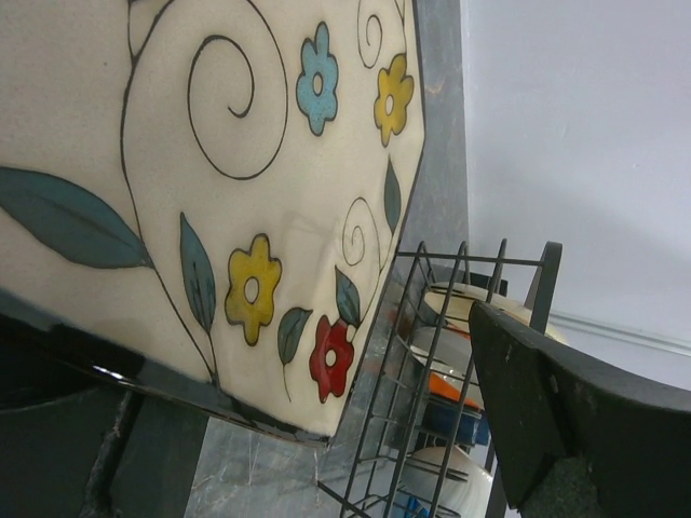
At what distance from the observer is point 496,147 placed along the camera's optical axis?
552mm

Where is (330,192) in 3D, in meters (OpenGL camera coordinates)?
(-0.010, 0.031, -0.195)

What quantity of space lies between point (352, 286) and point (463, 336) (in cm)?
16.5

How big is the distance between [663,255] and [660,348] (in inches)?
16.04

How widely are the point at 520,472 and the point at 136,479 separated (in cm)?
8.9

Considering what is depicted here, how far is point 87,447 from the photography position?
0.07m

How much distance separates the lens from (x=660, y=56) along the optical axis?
0.37 meters

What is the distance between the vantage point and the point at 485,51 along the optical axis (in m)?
0.42

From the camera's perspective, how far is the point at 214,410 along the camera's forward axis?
0.437 feet

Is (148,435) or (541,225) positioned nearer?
(148,435)

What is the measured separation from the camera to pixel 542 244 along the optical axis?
2.447 feet

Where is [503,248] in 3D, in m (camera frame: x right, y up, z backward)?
(0.109, 0.008, -0.303)

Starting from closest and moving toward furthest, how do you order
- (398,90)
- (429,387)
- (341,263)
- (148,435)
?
(148,435), (341,263), (398,90), (429,387)

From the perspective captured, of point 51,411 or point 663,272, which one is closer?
point 51,411

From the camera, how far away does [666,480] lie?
2.32 inches

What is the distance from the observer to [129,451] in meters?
0.08

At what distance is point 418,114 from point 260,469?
22.3 cm

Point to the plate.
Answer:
(216, 162)
